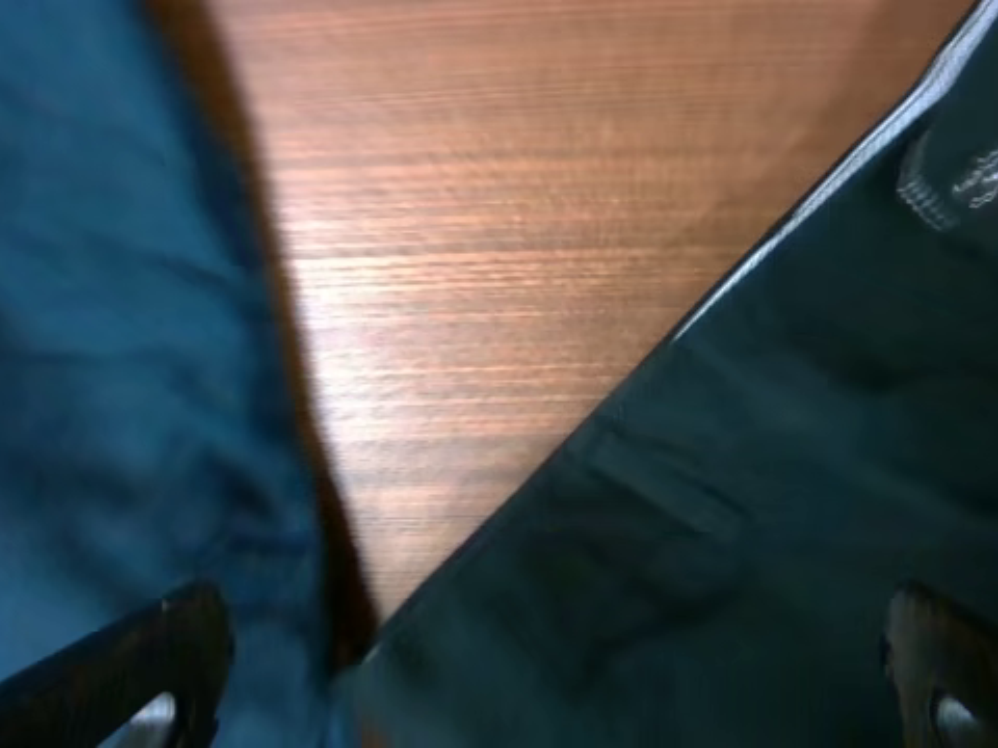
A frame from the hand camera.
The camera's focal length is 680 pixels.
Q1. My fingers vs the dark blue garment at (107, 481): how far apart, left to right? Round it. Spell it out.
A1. Eleven centimetres left

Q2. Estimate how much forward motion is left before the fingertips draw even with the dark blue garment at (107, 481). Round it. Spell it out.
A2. Six centimetres

